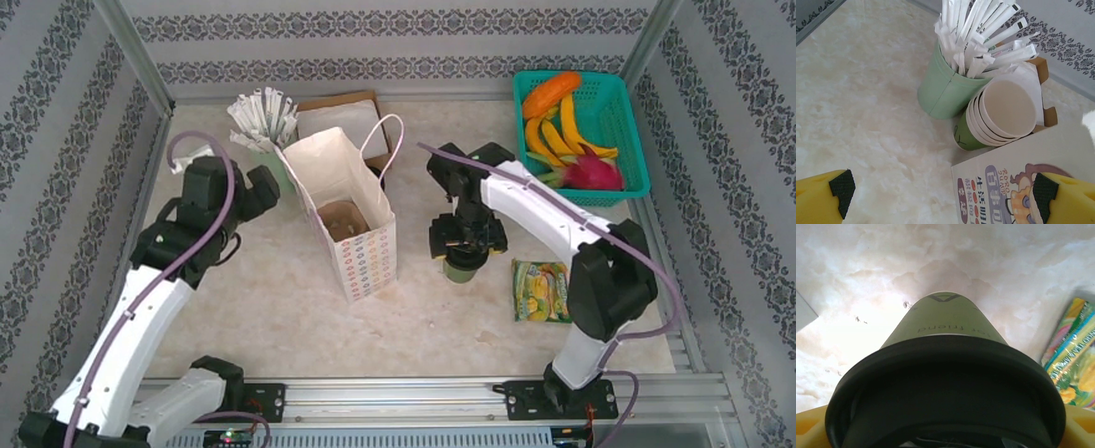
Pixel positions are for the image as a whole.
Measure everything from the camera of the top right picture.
Q1. tcp to the pale green cup at (943, 91) along the approach axis, how far
A1. Approximately 214 mm.

Q2. Is the gripper's aim off the pale green cup at (943, 91) by no more than 10 mm?
A2. No.

